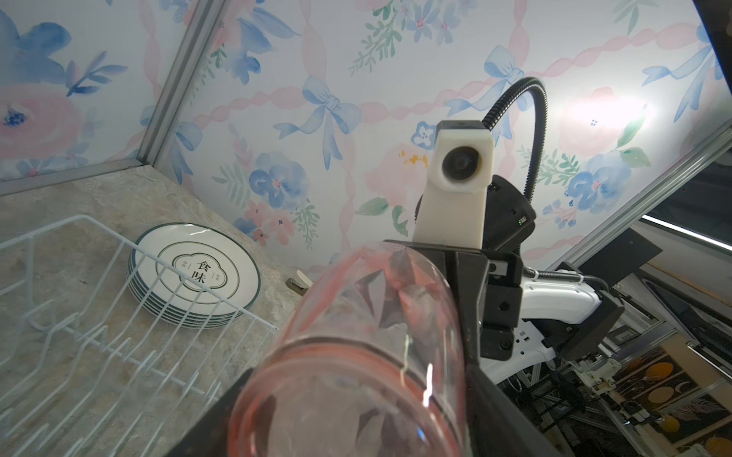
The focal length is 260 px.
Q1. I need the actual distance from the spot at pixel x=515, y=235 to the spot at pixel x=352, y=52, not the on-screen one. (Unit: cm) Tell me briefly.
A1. About 50.7 centimetres.

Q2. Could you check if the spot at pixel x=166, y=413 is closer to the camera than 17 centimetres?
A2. no

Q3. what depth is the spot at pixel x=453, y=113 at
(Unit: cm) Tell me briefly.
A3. About 58.1 centimetres.

